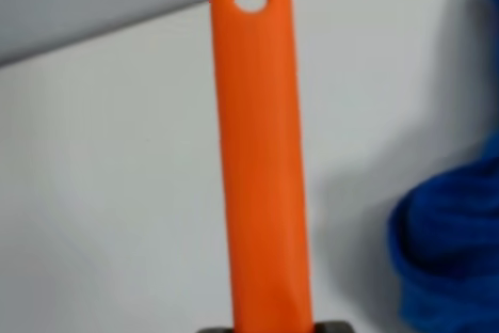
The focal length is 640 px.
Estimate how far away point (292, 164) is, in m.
0.103
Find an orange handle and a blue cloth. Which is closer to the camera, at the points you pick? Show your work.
Orange handle: at (254, 44), depth ≈ 10.0 cm
Blue cloth: at (496, 239), depth ≈ 18.0 cm
Depths: 10.0 < 18.0
Closer: orange handle
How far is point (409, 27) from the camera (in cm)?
21.8
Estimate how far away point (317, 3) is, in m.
0.216
